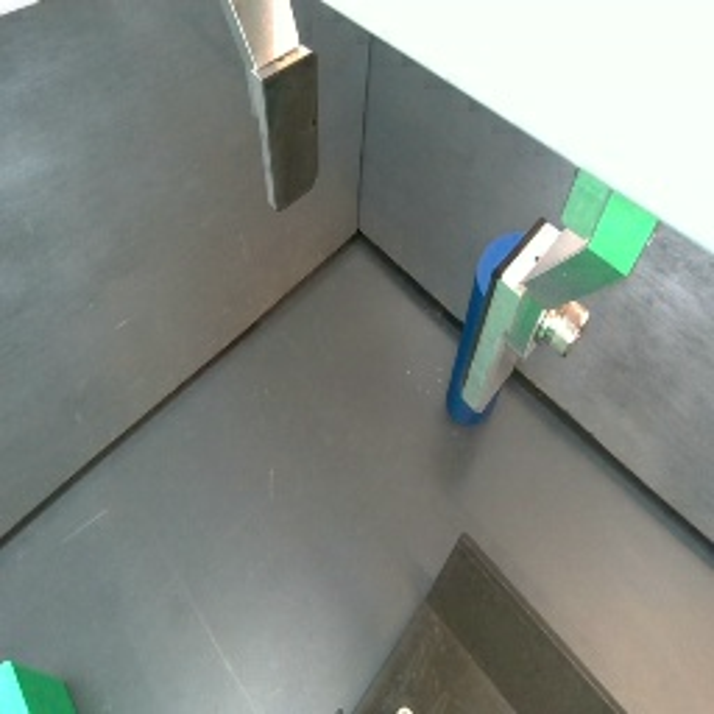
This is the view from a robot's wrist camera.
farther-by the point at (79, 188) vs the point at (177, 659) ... 4.0 centimetres
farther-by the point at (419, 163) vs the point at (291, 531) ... 9.3 centimetres
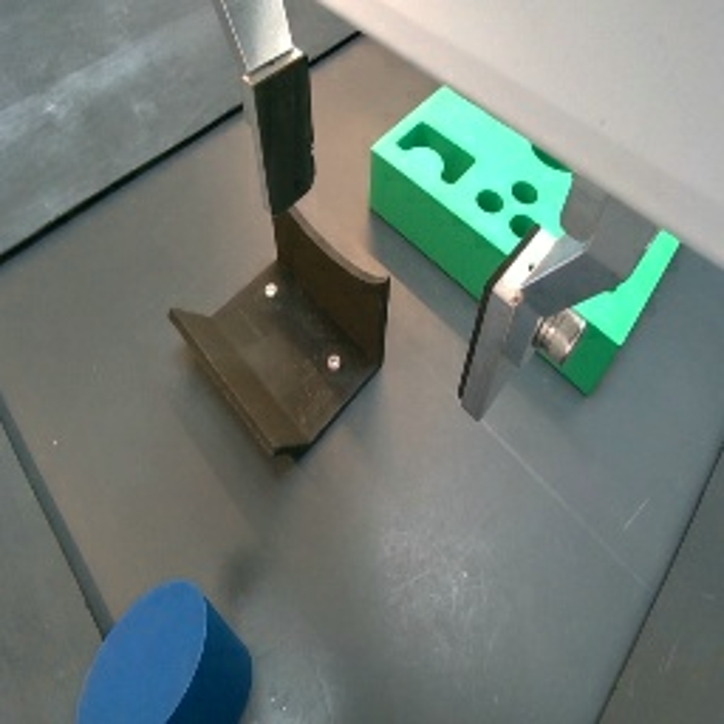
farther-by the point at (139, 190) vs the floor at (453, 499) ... 13.2 centimetres
